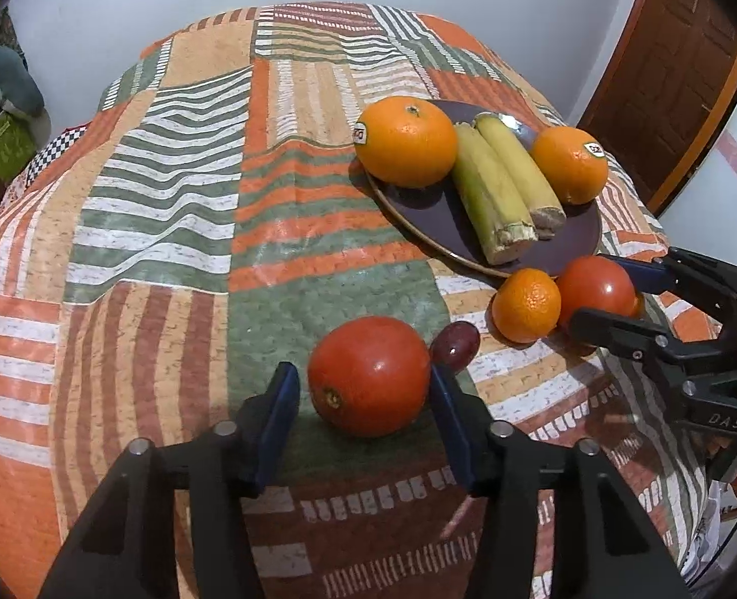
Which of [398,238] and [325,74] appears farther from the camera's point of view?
[325,74]

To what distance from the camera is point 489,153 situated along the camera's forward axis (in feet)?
0.57

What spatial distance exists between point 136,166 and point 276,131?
0.12 metres

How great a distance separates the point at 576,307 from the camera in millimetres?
129

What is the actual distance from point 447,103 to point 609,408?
0.27 metres

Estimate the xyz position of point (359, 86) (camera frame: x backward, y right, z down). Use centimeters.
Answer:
(-27.9, -0.9, -23.1)

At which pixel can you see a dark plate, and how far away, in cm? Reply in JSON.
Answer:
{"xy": [580, 237], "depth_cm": 18.3}

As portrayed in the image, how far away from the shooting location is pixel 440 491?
10.2 cm

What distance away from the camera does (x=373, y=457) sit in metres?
0.11

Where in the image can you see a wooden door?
[666,82]

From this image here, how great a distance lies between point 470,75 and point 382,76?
139mm

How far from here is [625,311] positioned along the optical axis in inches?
4.69

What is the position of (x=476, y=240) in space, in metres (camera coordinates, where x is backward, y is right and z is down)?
(-0.170, 0.063, -0.034)

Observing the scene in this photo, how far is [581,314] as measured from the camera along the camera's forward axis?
119mm

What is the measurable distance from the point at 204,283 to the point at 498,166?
7.24 inches

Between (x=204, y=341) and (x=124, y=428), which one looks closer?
(x=124, y=428)

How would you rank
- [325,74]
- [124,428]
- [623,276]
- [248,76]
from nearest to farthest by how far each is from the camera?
[124,428] → [623,276] → [248,76] → [325,74]

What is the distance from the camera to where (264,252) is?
0.530 feet

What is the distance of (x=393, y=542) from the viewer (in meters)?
0.09
